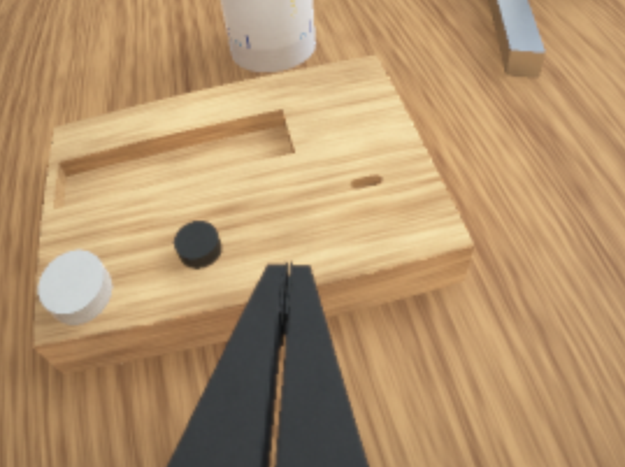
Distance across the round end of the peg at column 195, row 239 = 16 mm
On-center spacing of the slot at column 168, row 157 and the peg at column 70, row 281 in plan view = 67 mm
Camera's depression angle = 54 degrees
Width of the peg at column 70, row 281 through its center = 26 mm
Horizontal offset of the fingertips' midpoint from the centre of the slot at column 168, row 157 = 98 mm
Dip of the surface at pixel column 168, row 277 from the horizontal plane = 0 degrees
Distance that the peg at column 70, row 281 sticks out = 8 mm
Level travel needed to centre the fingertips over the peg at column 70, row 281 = 81 mm
